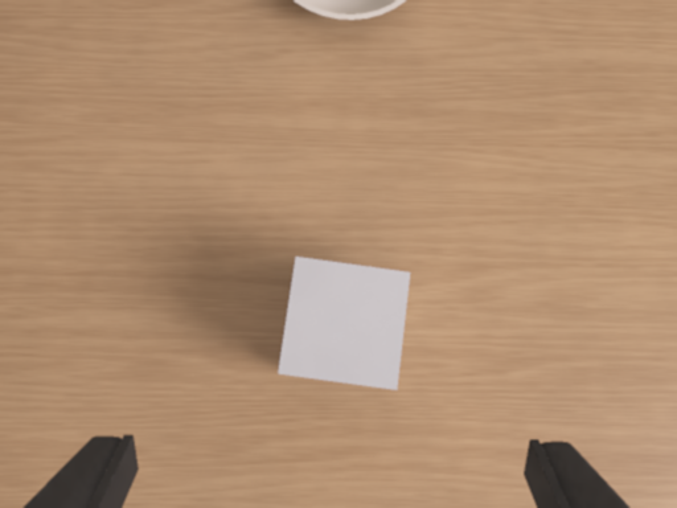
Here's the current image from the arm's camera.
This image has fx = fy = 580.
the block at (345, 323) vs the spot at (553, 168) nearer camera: block at (345, 323)
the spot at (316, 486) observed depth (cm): 28.1
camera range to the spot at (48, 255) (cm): 29.7
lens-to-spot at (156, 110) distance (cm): 31.4
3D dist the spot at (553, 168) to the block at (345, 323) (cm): 15.3
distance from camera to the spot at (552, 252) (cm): 30.6
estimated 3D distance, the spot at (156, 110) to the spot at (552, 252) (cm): 22.4
